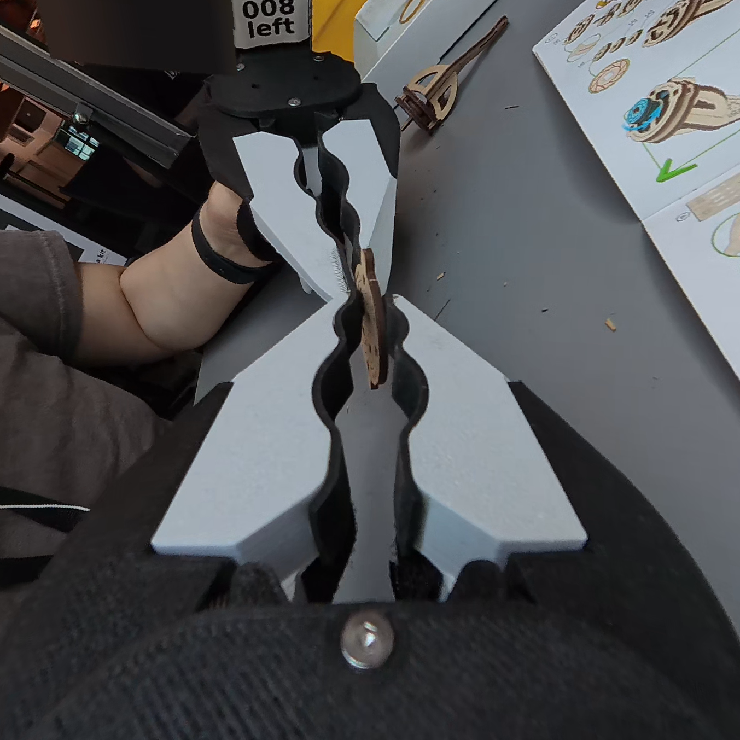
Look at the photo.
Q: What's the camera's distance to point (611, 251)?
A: About 14.7 cm.
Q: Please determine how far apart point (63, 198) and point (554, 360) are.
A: ~585.3 cm
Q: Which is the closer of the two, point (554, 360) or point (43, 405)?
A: Closer: point (554, 360)
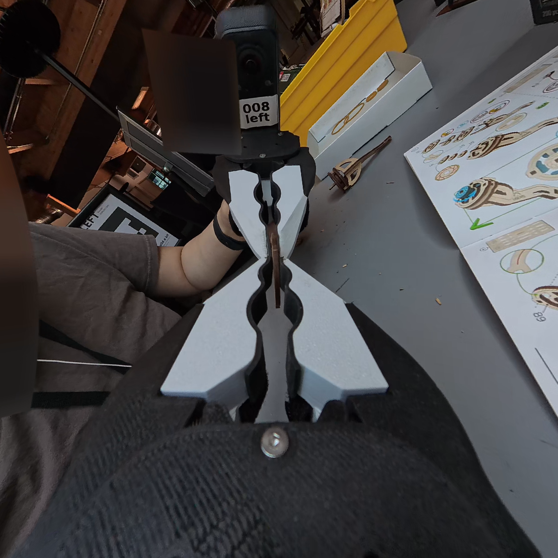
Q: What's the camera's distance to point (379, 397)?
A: About 6.3 cm.
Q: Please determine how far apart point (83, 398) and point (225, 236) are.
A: ~23.6 cm
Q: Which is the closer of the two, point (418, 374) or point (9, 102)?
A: Closer: point (418, 374)
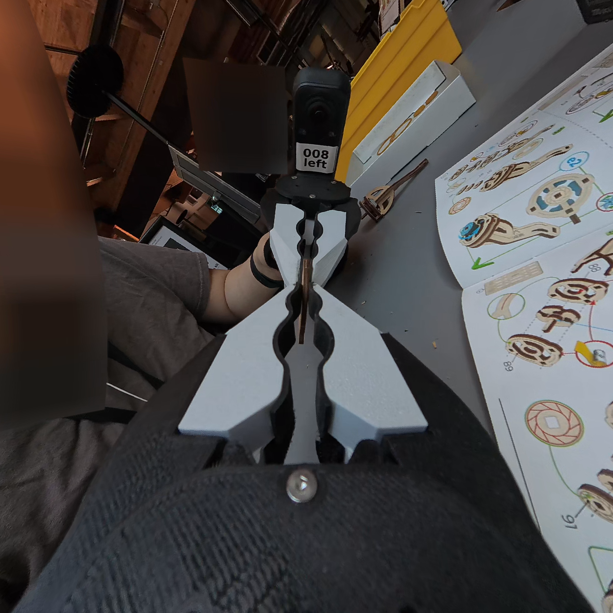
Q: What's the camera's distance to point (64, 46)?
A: About 296.4 cm.
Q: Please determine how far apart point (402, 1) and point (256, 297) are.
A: ~108.2 cm
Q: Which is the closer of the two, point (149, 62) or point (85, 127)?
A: Closer: point (85, 127)
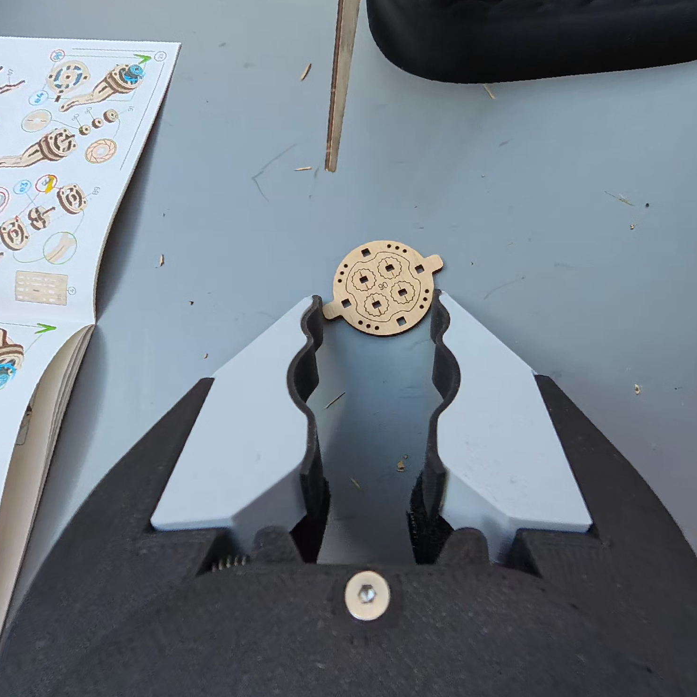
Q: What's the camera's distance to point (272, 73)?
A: About 18.7 cm.
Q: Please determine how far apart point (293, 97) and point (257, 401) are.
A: ~16.3 cm
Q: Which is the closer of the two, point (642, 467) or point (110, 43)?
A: Closer: point (642, 467)
